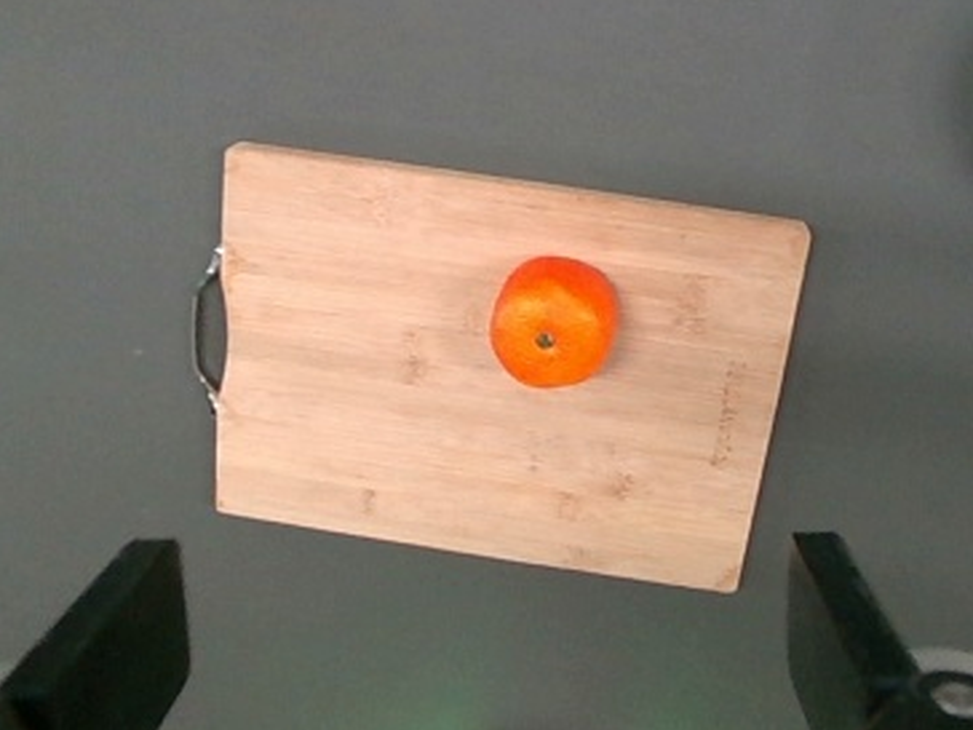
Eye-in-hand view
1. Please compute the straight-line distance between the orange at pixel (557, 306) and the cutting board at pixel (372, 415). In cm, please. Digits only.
15.9
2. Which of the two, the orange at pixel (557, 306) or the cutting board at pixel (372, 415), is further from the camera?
cutting board
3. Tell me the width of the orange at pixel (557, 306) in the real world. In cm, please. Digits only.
6.6
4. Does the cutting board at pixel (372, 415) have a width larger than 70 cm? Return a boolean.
false
